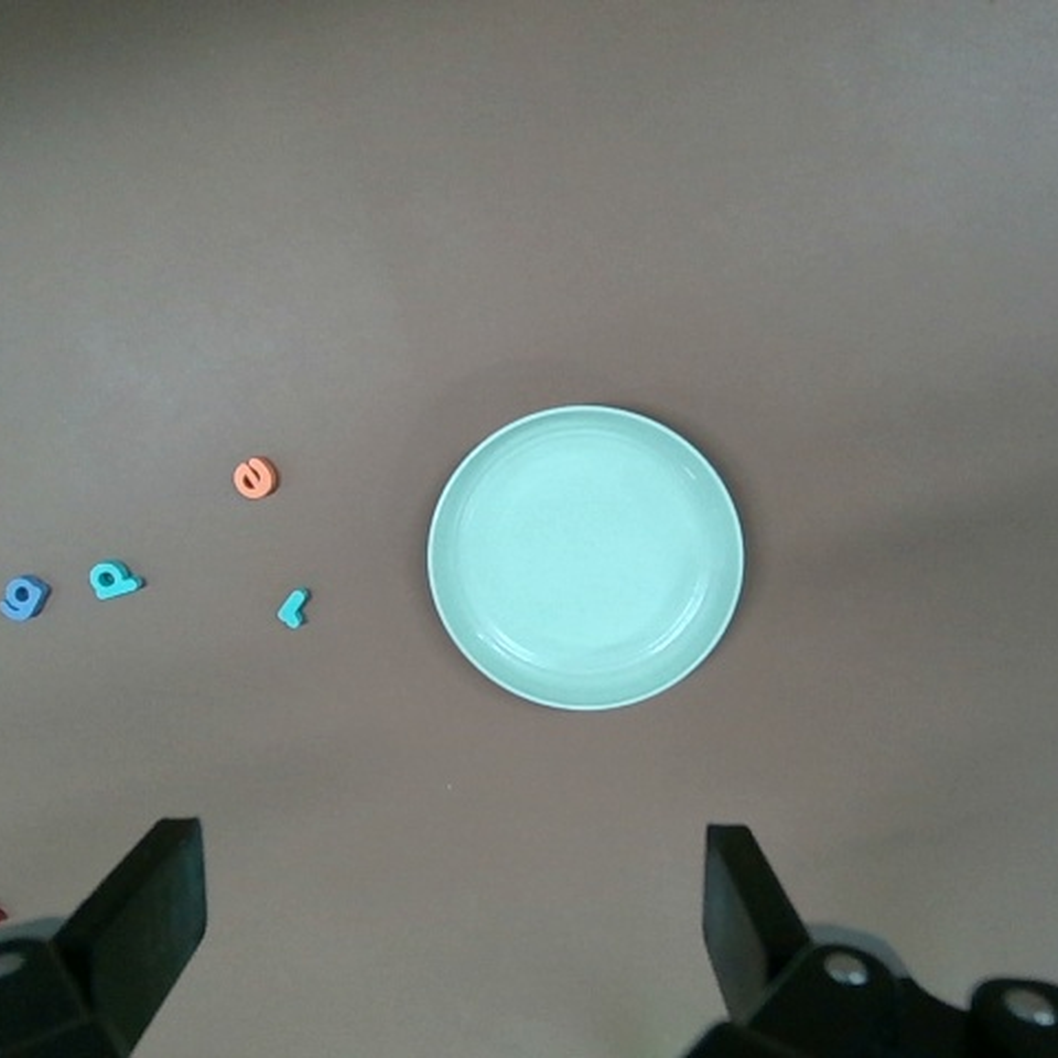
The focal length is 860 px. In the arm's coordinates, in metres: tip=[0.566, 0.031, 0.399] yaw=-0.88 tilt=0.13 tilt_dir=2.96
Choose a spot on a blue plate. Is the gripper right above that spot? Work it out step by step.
Blue plate: pixel (585, 530)
Spot straight below the gripper: (557, 503)
Gap right in the picture ~ 0.018 m
Gap up in the picture ~ -0.017 m
Picture right, in the arm's axes = (cos(yaw), sin(yaw)) = (cos(-0.88), sin(-0.88)) = (0.637, -0.771)
Picture up, in the arm's axes = (-sin(yaw), cos(yaw)) = (0.771, 0.637)
Move = gap right * picture right + gap up * picture up = 0.018 * (0.637, -0.771) + (-0.017) * (0.771, 0.637) = (-0.002, -0.025) m
New position = tip + move = (0.566, 0.031) + (-0.002, -0.025) = (0.564, 0.006) m
Length of the move = sqrt((-0.002)**2 + (-0.025)**2) = 0.025 m
Lined up (within 0.02 m)? 0.025 >= 0.02, so no
